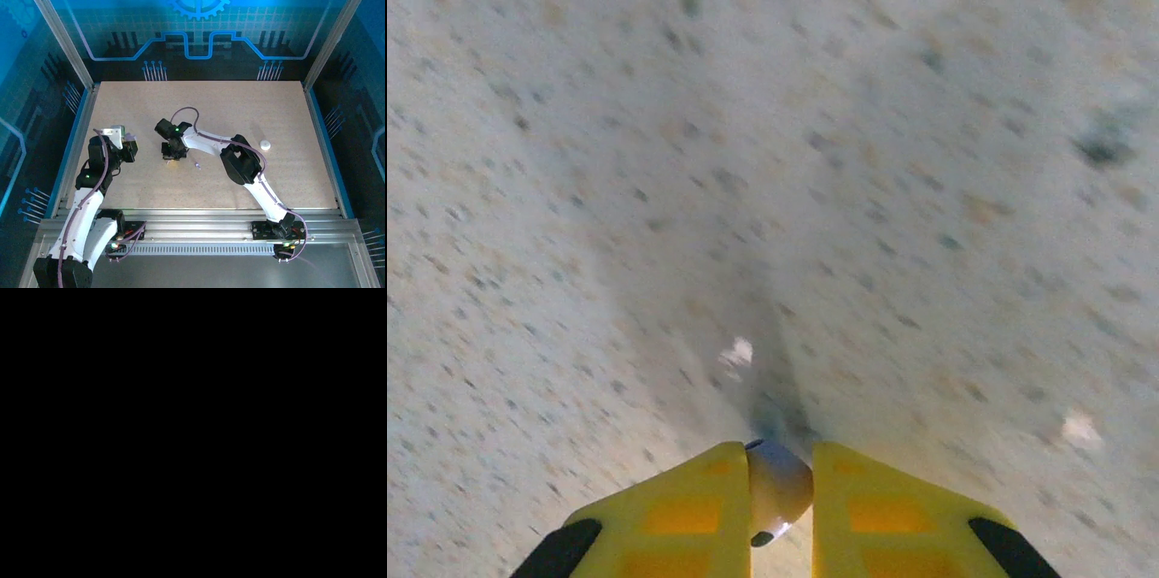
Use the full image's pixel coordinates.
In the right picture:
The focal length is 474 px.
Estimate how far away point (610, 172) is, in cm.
8.8
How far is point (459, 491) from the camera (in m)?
0.139
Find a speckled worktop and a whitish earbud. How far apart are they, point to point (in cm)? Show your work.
Speckled worktop: at (930, 180), depth ≈ 7.2 cm
Whitish earbud: at (775, 486), depth ≈ 8.5 cm
Gap across the image ≈ 5.7 cm
Depth gap = 8.5 − 7.2 = 1.3 cm
Distance = √(gap across the image² + depth gap²) = √(5.7² + 1.3²) = 5.8 cm
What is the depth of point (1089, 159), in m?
0.065
